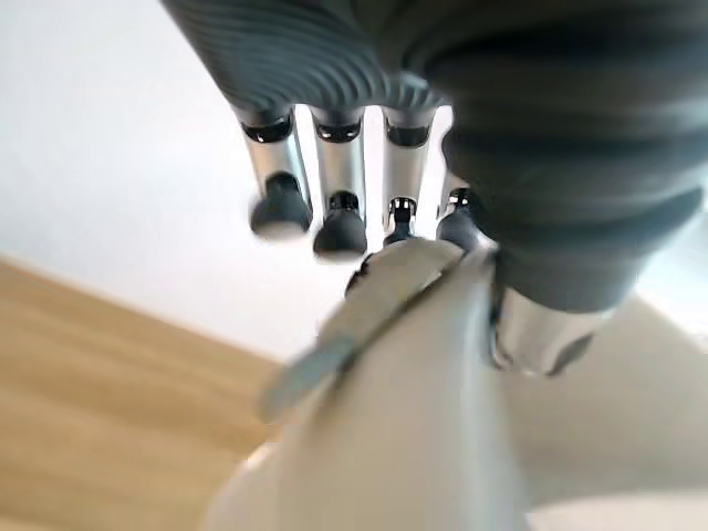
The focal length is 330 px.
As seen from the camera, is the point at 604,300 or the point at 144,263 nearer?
the point at 604,300

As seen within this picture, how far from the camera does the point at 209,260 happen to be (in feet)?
0.584

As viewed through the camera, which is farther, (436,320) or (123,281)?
(123,281)

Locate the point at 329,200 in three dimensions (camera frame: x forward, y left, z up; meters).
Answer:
(0.139, 0.015, 0.031)

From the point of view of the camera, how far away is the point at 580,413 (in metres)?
0.075

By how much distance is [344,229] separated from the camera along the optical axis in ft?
0.397

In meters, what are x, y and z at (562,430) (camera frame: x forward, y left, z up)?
(0.076, -0.044, -0.034)

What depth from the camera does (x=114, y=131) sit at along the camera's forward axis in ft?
0.565

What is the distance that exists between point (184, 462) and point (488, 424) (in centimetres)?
14.6

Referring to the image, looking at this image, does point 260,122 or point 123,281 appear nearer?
point 260,122

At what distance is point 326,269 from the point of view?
0.692 ft

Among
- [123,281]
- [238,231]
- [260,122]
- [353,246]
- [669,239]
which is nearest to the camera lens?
[669,239]

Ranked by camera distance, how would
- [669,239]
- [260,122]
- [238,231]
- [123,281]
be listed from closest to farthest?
1. [669,239]
2. [260,122]
3. [123,281]
4. [238,231]

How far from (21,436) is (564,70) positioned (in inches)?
7.82

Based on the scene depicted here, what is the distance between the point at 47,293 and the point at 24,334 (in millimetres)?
18

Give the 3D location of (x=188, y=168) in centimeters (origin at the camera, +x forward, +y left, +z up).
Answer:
(18.5, 9.7, 5.9)

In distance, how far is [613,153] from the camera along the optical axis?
1.81 inches

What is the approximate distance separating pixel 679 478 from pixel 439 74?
0.101 meters

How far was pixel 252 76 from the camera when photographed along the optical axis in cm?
7.2

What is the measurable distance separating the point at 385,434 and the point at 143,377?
13.6 cm

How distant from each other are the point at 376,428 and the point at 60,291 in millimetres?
157

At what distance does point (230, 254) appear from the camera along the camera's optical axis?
18.4 centimetres

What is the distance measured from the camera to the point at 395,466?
0.061m
